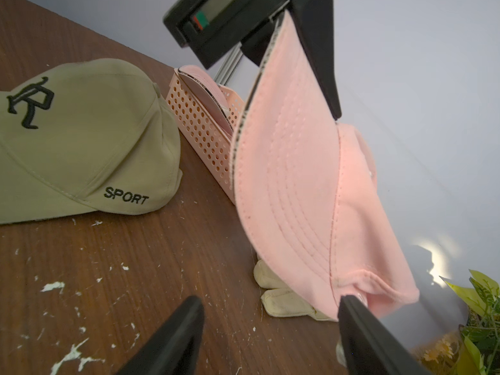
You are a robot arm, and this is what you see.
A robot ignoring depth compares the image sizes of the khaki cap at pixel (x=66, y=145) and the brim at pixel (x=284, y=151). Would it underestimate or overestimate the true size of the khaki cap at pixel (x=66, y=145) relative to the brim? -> underestimate
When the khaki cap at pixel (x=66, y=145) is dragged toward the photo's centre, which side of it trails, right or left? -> left
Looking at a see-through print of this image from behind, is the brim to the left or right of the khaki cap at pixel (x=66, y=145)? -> left
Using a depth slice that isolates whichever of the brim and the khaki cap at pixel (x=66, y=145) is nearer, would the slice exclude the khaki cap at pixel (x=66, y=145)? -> yes
